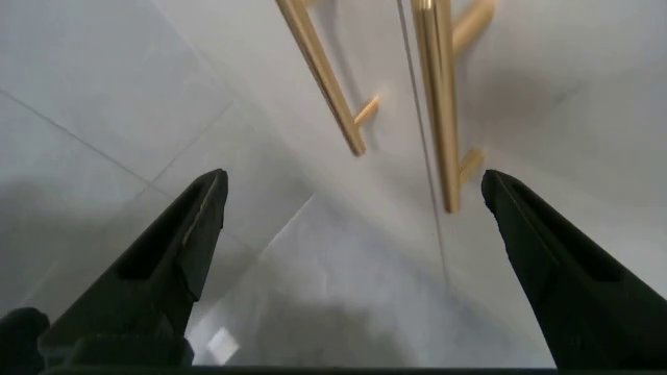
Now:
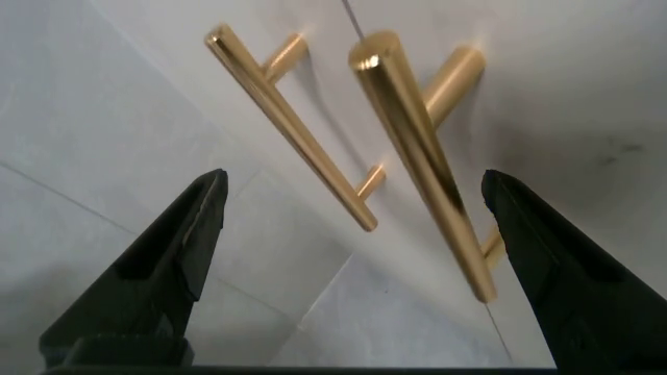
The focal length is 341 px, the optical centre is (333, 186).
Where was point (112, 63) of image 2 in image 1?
out of view
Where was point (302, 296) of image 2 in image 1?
[265, 230]
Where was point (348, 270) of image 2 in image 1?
[310, 209]
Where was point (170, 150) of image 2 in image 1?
[144, 71]
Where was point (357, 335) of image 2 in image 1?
[315, 268]
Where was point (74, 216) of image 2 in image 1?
[39, 131]
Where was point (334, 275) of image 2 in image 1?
[296, 212]
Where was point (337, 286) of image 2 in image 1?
[298, 223]
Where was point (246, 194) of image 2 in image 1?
[219, 125]
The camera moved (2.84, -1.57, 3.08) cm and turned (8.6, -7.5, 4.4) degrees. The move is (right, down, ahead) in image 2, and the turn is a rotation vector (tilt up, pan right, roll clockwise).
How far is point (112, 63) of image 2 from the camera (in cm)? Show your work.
Match in image 1: out of view, so can't triangulate
Estimated depth ~ 41.9 cm
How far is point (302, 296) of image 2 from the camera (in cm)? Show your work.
Match in image 1: (265, 230)
Lens distortion: small
Corrected for the turn = (265, 230) rotated by (-8.6, 7.5, -4.4) degrees = (315, 286)
Shift in x = 315 - 302 = 13 px
Pixels from centre = 315 - 333 = -18 px
Depth = (focal length * move right - pixels from centre * move ahead) / shift = (341 * 2.84 - (-18) * 3.08) / 13 = (968.44 - (-55.44)) / 13 = 1023.88 / 13 = 78.8 cm
